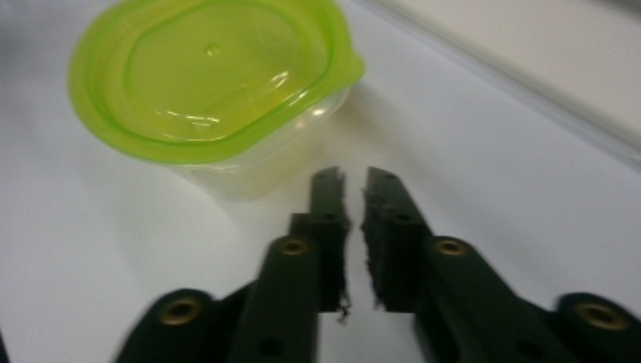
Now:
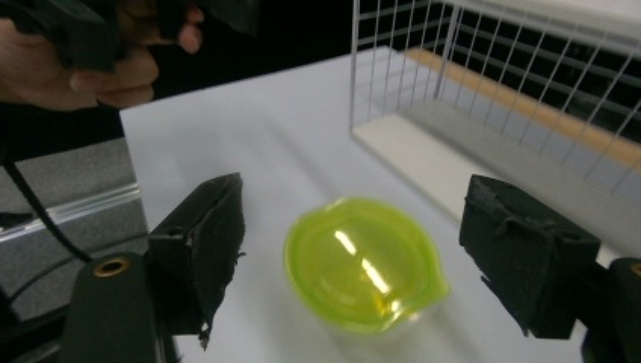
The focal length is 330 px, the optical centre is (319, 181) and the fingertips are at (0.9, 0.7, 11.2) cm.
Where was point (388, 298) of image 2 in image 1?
[267, 98]
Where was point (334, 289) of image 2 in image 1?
[179, 114]
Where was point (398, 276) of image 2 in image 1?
[280, 67]
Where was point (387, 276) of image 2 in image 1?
[262, 71]
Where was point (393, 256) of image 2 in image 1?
[269, 42]
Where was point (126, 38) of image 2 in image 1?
out of view
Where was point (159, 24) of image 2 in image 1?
out of view
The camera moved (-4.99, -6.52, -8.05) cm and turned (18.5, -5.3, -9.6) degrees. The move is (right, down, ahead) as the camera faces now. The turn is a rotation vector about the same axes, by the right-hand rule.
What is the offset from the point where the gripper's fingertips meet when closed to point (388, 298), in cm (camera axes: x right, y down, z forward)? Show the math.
Same point in image 1: (267, 98)
Lens distortion: small
With the camera's turn undone = (267, 98) rotated by (-18.5, 5.3, 9.6) degrees = (304, 201)
Disparity in y = 201 - 298 = -97 px
Pixels from centre = 201 - 181 = 20 px
Depth = (focal length × move down - pixels from centre × move ahead) / disparity = (330 × (-6.52) - 20 × (-8.05)) / (-97) = (-2151.6 - (-161)) / (-97) = -1990.6 / (-97) = 20.5 cm
Right of the camera = (x - centre x) × depth / focal length = (388 - 319) × 20.5 / 330 = 4.3 cm
Down from the camera = (y - centre y) × depth / focal length = (298 - 181) × 20.5 / 330 = 7.3 cm
From the fingertips = (right, down, depth) - fingertips = (4.3, 7.3, 20.5) - (0.9, 0.7, 11.2) = (3.4, 6.6, 9.3) cm
Is that point where the fingertips would close? no
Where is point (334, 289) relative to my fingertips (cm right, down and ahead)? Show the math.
Same point in image 1: (179, 114)
Lens distortion: small
With the camera's turn undone = (179, 114) rotated by (-18.5, 5.3, 9.6) degrees = (220, 203)
Disparity in x = 220 - 334 = -114 px
Pixels from centre = 220 - 319 = -99 px
Depth = (focal length × move right - pixels from centre × move ahead) / disparity = (330 × (-4.99) - (-99) × (-8.05)) / (-114) = (-1646.7 - 796.95) / (-114) = -2443.65 / (-114) = 21.4 cm
Right of the camera = (x - centre x) × depth / focal length = (334 - 319) × 21.4 / 330 = 1.0 cm
Down from the camera = (y - centre y) × depth / focal length = (289 - 181) × 21.4 / 330 = 7.0 cm
From the fingertips = (right, down, depth) - fingertips = (1.0, 7.0, 21.4) - (0.9, 0.7, 11.2) = (0.1, 6.3, 10.2) cm
Is that point where the fingertips would close? no
